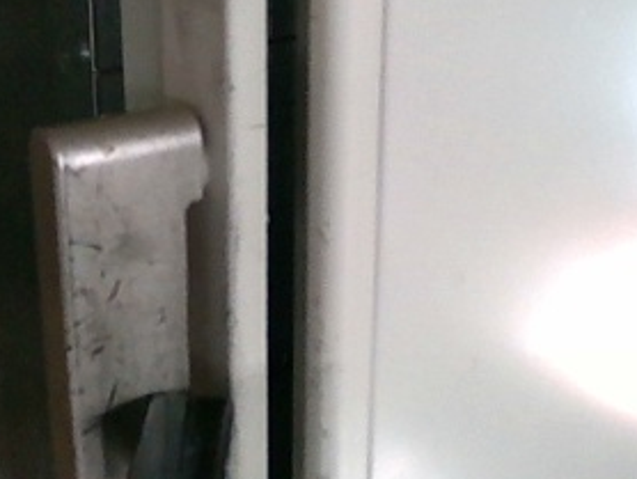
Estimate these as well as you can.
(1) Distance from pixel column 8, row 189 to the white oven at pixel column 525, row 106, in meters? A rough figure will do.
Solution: Roughly 0.13 meters.
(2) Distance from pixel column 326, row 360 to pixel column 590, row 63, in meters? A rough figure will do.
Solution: Roughly 0.10 meters.
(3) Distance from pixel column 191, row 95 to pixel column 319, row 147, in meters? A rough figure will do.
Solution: Roughly 0.02 meters.
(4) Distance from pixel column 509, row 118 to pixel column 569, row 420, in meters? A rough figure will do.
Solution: Roughly 0.11 meters.
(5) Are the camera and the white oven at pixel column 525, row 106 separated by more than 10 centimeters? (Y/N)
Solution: Y.
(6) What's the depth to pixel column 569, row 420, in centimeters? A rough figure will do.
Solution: Roughly 27 centimeters.
